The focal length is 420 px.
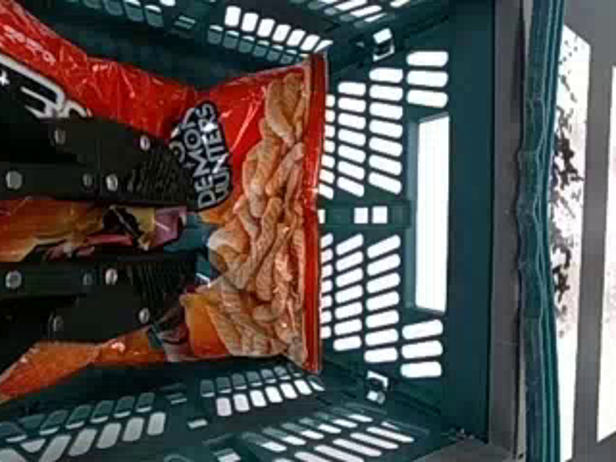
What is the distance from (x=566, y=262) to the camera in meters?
2.103

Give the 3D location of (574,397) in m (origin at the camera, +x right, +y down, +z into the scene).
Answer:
(1.443, 0.903, 2.183)

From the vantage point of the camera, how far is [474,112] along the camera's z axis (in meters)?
0.168

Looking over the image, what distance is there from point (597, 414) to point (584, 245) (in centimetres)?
102.8

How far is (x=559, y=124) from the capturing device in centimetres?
203.6

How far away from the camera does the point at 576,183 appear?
215.7cm

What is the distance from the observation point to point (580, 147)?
218.1 cm

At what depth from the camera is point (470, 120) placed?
0.169 metres

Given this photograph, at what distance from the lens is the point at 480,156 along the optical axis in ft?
0.541

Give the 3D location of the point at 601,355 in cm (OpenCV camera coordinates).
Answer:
(173.1, 73.4, 237.1)

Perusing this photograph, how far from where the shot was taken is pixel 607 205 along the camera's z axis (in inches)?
94.09

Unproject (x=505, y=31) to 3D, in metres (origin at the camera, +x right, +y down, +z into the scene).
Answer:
(0.076, -0.077, 0.156)

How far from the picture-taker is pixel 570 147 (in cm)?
211.3
